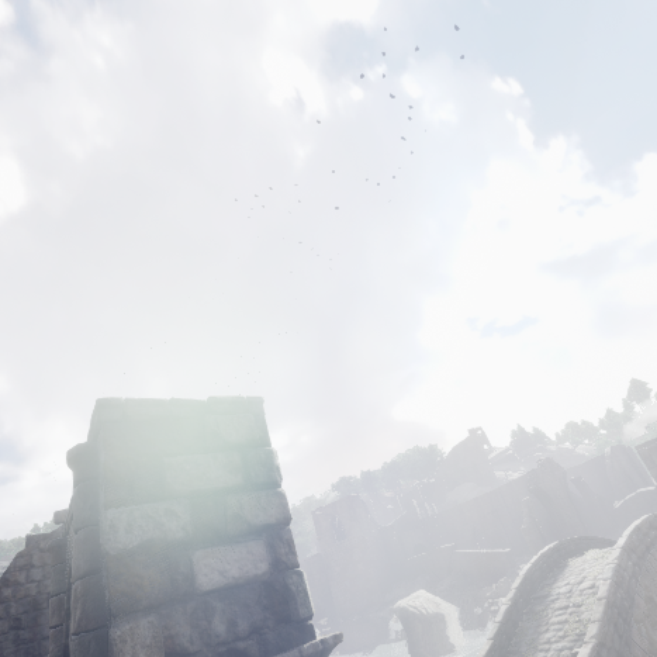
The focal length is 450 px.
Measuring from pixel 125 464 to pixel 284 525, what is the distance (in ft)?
8.08

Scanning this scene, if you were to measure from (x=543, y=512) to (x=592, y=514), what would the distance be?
543 cm

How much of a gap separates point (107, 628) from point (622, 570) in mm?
13868

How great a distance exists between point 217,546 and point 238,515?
1.69 feet

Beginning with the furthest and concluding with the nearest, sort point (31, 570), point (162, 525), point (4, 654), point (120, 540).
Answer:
point (31, 570)
point (4, 654)
point (162, 525)
point (120, 540)

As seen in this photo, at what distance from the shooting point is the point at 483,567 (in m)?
37.4

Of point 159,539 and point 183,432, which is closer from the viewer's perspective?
point 159,539

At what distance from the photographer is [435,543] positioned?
5273cm

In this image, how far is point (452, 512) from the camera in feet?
173

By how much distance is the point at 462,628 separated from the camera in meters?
30.5

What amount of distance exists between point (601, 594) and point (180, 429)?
40.9ft

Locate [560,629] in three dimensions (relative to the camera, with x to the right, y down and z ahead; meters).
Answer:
(6.89, 9.08, 12.67)

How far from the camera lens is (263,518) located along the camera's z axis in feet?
21.2

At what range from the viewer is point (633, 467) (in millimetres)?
45567

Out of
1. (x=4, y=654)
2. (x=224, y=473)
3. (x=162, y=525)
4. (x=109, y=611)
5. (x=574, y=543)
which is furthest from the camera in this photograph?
(x=574, y=543)

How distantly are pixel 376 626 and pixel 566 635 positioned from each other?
32217 mm

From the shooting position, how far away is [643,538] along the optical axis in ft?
45.5

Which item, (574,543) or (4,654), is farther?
(574,543)

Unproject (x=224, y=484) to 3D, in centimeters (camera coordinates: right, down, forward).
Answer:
(-154, 237, 648)

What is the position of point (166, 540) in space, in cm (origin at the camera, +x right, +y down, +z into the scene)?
(-210, 281, 565)

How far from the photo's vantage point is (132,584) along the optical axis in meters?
5.20

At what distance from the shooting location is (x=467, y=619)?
3133 centimetres

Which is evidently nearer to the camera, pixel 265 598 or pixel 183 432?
pixel 265 598
